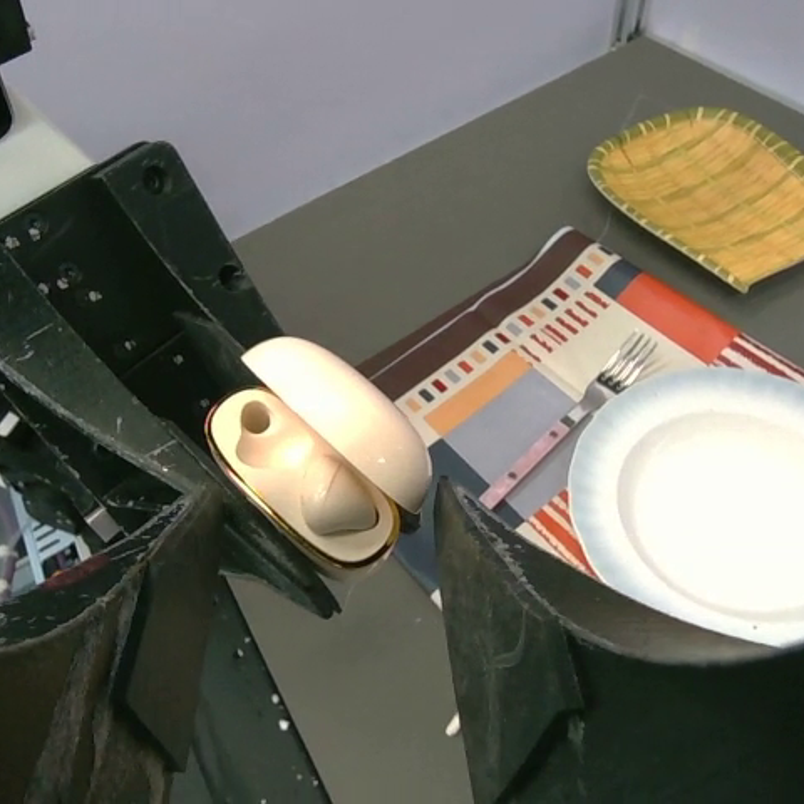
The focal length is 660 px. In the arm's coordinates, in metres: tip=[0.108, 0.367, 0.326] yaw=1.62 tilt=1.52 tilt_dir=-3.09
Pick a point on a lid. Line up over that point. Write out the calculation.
Lid: pixel (335, 401)
Going straight down, the gripper lands at: (328, 496)
Gap right in the picture ≈ 0.005 m
Gap up in the picture ≈ 0.015 m
Picture right, in the arm's axes = (cos(yaw), sin(yaw)) = (cos(1.62), sin(1.62)) = (-0.049, 0.999)
Picture up, in the arm's axes = (-sin(yaw), cos(yaw)) = (-0.999, -0.049)
Move = gap right · picture right + gap up · picture up = 0.005 · (-0.049, 0.999) + 0.015 · (-0.999, -0.049) = (-0.015, 0.004) m
New position = tip + move = (0.108, 0.367) + (-0.015, 0.004) = (0.093, 0.371) m
Length of the move = √((-0.015)² + 0.004²) = 0.016 m
Lined up before moving (within 0.02 m)? 0.016 < 0.02, so yes
